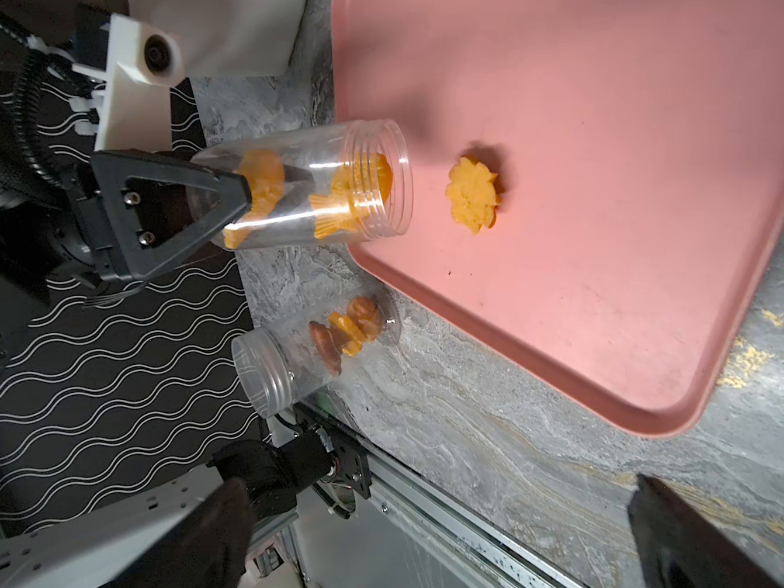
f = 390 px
For someone standing across from the camera and looking straight back at it, is the cookies to the right or left of the jar?

left

Suppose the jar leans over sideways onto the cookies. Which side of the jar should be propped, right or left, camera's view?

right

